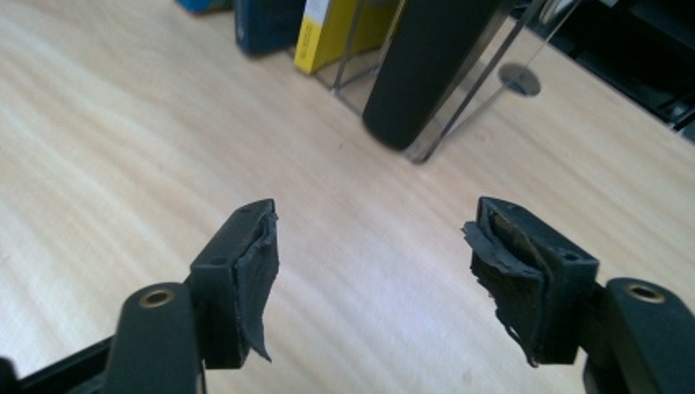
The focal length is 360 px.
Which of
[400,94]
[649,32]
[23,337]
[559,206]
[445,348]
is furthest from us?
[649,32]

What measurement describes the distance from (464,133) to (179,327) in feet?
0.80

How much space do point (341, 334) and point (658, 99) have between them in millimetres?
2085

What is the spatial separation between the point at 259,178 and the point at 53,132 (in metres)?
0.11

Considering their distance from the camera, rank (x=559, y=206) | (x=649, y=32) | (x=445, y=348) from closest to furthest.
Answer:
(x=445, y=348), (x=559, y=206), (x=649, y=32)

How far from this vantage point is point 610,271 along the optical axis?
227 millimetres

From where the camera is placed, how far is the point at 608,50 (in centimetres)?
171.0

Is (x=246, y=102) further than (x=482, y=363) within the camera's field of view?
Yes

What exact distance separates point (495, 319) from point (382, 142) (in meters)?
0.12

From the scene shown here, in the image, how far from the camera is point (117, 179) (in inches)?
7.12

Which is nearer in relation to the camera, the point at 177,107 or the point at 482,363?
the point at 482,363

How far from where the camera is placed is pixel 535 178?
0.26 metres

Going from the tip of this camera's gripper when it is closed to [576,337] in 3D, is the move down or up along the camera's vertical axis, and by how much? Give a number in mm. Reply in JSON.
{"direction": "down", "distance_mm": 21}

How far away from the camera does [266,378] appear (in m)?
0.15

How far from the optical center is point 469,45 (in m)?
0.17

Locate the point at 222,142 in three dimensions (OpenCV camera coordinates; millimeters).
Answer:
(-73, -32, 207)

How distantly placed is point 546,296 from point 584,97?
0.33 metres

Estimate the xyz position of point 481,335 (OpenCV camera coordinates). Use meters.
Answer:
(0.070, 0.072, 0.185)

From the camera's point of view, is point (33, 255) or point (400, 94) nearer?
point (33, 255)

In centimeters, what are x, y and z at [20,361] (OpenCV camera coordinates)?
(-12.5, 6.3, 13.6)

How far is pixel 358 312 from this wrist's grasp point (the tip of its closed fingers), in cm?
8.1

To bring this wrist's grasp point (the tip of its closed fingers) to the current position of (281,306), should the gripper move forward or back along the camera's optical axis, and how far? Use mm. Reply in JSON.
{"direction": "forward", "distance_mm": 57}

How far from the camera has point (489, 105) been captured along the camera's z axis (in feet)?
0.94

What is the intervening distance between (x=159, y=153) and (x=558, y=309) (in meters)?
0.20

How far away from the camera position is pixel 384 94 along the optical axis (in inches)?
8.26

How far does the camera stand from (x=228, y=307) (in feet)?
0.22

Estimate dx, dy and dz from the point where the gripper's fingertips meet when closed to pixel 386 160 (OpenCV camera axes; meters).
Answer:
(0.016, -0.030, 0.117)
